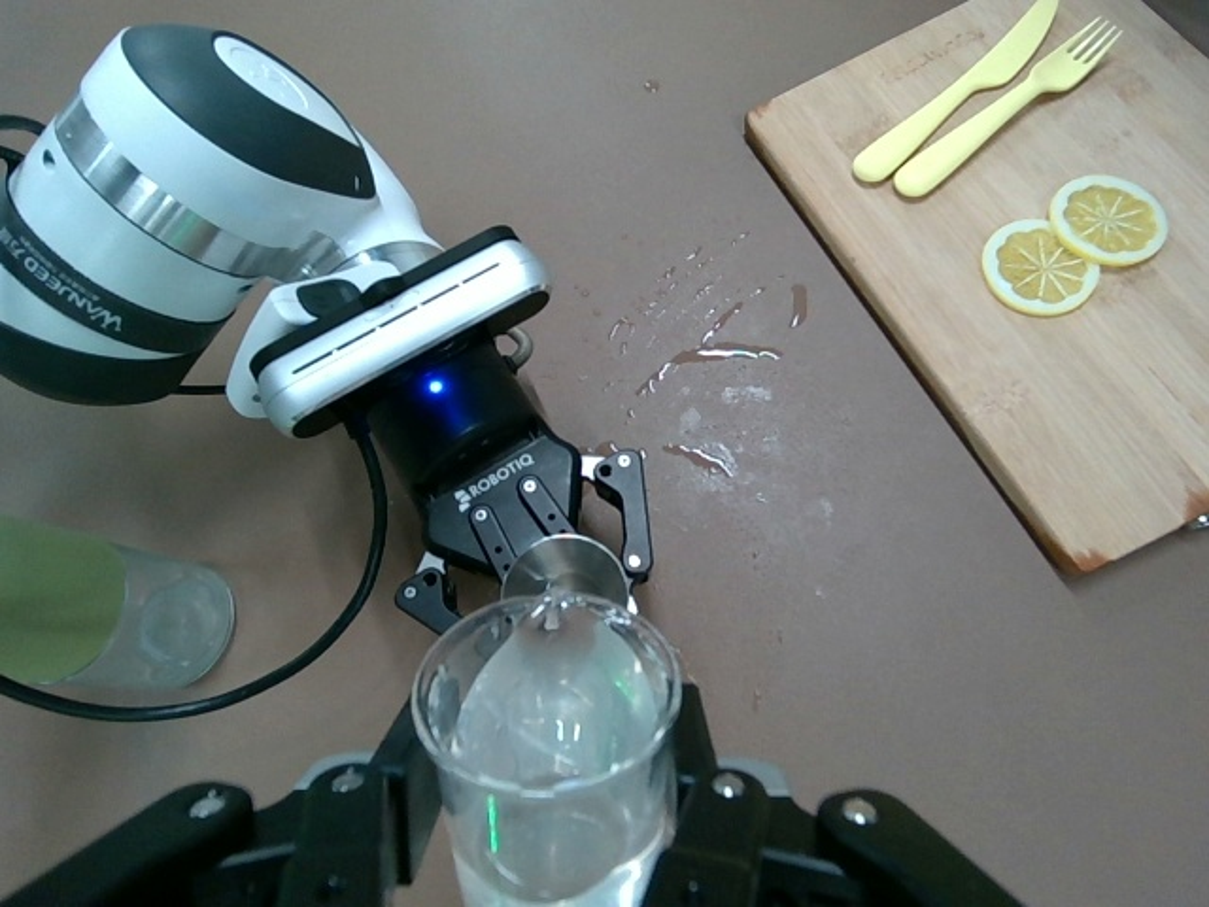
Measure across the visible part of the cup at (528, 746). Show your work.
Physical size ≈ 4.6 cm
Opposite edges: (424, 746), (673, 746)
Size in the image = 673 - 424 = 249 px
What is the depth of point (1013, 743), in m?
0.341
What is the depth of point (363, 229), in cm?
28.1
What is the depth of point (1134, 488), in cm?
35.2
